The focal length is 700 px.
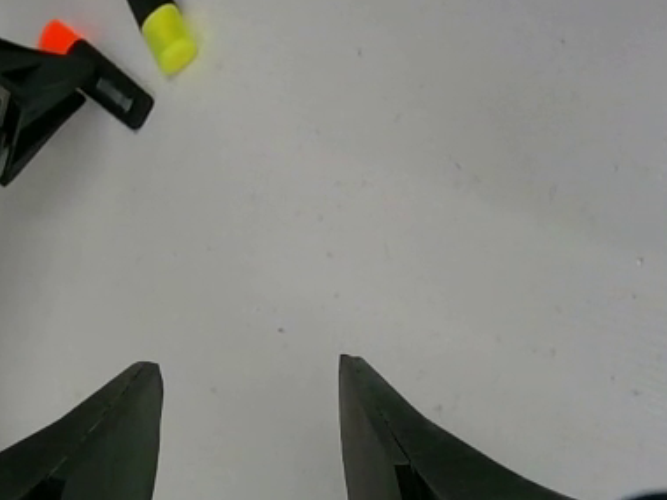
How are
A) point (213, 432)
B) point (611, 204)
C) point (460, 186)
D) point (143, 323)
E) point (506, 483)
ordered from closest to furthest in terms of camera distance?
point (506, 483) < point (611, 204) < point (460, 186) < point (213, 432) < point (143, 323)

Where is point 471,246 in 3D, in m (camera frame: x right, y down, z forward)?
(0.061, -0.001, 0.318)

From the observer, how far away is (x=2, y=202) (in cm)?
48.2

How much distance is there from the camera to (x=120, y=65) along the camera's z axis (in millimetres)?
432

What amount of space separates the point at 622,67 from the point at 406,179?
3.96 inches

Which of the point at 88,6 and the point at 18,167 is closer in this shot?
the point at 18,167

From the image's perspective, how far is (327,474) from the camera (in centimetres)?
34.5

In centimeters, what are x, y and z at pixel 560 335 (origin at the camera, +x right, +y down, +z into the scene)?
(9.5, 3.6, 29.7)

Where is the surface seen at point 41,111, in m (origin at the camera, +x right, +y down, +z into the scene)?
(-0.162, -0.077, 0.374)

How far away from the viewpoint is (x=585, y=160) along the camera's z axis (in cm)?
29.8

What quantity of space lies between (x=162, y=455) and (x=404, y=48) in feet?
0.859

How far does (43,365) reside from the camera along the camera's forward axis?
453mm

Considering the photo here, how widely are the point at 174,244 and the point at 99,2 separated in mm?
173

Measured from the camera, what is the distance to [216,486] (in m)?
0.377

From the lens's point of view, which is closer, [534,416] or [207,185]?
[534,416]

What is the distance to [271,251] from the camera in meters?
0.370

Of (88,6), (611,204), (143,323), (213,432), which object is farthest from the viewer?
(88,6)

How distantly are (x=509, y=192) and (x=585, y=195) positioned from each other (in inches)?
1.22

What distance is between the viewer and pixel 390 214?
0.338 m

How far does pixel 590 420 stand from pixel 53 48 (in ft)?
1.254

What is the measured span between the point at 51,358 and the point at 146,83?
19.2cm

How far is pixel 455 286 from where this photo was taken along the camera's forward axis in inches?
12.61
